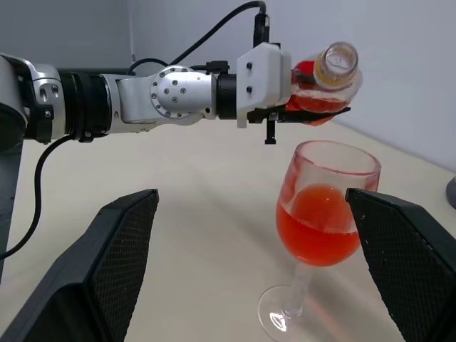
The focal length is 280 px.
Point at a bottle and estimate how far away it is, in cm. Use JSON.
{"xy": [326, 80], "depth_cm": 22.4}
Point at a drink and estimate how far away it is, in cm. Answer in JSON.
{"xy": [315, 233], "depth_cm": 19.7}
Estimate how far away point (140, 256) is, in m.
0.083
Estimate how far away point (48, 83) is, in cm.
23.4
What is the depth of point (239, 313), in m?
0.281
